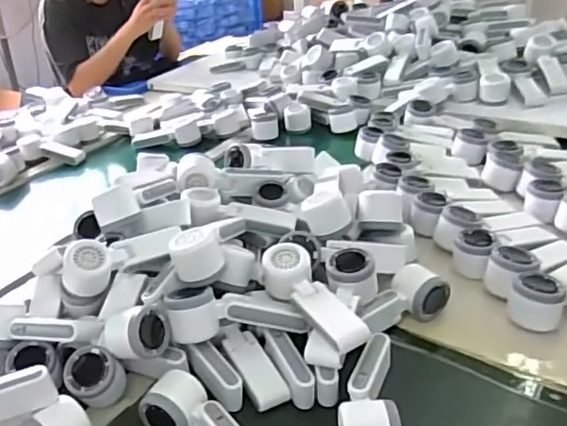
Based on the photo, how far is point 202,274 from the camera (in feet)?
2.312

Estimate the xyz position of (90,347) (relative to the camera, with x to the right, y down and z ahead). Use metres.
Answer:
(-0.224, 0.154, 0.654)

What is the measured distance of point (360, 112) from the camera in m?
1.314

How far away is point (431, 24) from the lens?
1.507m

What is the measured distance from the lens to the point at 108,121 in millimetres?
1470

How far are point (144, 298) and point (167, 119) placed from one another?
2.817ft

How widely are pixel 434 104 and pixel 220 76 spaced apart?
0.732 m

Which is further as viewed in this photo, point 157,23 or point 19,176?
point 157,23

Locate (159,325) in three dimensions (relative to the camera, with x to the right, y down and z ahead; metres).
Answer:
(-0.140, 0.125, 0.641)

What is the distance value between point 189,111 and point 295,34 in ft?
1.536

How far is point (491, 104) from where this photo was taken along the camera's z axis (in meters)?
1.322

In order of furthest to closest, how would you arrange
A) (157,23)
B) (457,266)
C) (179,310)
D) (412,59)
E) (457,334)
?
1. (157,23)
2. (412,59)
3. (457,266)
4. (457,334)
5. (179,310)

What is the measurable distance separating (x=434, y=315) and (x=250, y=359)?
251 mm

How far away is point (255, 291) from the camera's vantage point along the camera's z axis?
74.8 centimetres

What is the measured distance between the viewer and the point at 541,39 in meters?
1.428

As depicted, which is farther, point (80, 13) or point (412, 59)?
point (80, 13)

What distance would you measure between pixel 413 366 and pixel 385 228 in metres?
0.215

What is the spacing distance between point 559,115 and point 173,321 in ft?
3.101

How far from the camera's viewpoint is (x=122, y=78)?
193.4cm

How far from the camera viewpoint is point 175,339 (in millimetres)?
677

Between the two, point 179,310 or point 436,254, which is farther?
point 436,254

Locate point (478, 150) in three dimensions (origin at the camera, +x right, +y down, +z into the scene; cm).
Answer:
(35.3, -11.6, 113.8)

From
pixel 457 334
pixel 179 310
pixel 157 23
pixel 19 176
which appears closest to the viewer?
pixel 179 310
